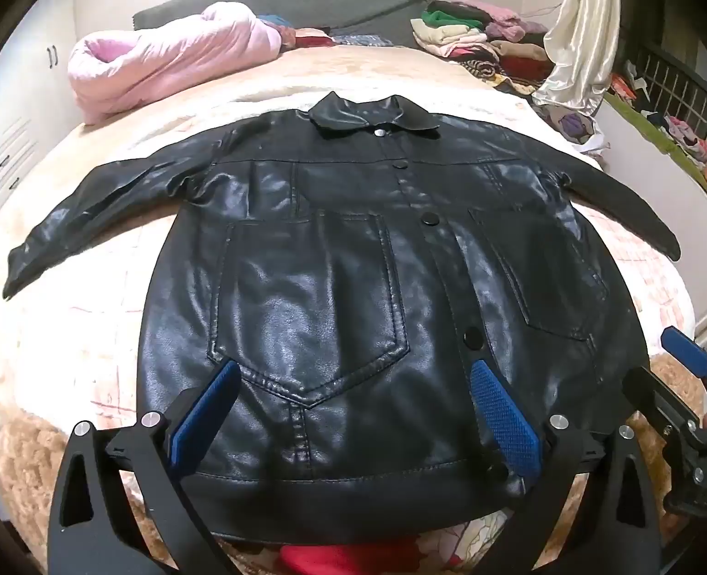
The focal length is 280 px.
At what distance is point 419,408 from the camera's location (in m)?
0.150

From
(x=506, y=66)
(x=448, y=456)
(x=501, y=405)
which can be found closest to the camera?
(x=501, y=405)

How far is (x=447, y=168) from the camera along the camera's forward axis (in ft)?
1.030

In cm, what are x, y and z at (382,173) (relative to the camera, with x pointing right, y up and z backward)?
(3.2, 12.7, -29.4)

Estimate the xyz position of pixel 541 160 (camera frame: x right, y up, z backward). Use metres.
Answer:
(0.296, 0.199, -0.336)

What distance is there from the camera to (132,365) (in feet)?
0.504

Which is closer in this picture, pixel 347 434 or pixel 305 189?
pixel 347 434

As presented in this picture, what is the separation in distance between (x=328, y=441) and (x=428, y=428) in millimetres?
57

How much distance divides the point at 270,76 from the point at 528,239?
0.842m

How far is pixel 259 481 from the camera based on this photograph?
4.58 inches

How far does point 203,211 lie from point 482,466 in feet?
0.995

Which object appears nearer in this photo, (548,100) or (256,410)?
(256,410)

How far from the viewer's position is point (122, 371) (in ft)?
0.489

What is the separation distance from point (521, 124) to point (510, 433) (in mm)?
700

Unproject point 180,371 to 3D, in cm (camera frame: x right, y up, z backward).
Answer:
(-11.0, -5.4, -14.9)

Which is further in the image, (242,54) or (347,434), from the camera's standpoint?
(242,54)

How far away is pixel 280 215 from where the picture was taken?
0.783 ft

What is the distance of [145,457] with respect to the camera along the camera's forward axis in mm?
46

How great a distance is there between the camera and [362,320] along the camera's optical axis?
0.177m

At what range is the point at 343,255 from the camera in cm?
20.5

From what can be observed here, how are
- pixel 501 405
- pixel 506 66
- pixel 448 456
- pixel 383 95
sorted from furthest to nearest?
pixel 506 66 > pixel 383 95 > pixel 448 456 > pixel 501 405

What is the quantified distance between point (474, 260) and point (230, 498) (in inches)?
9.27

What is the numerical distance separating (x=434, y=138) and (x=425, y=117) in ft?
0.199
